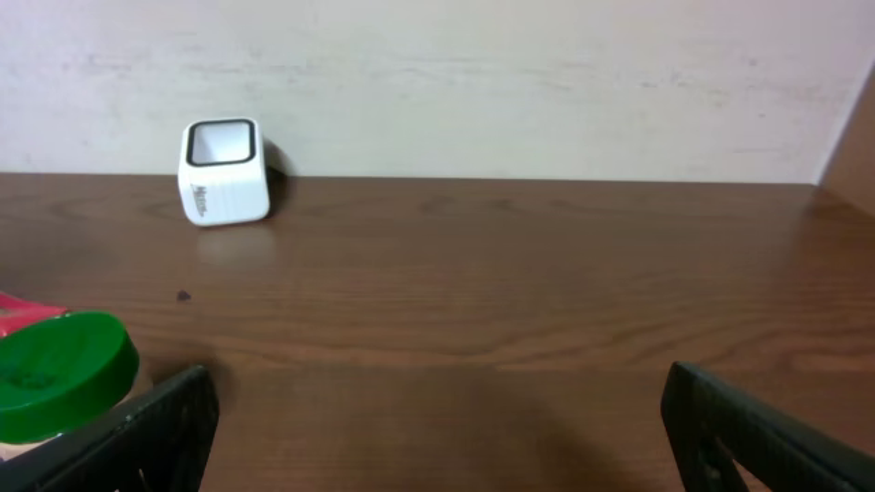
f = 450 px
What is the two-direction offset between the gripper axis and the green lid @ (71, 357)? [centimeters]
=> 17.3 to the left, 6.5 down
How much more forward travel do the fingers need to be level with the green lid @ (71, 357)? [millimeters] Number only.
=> 95
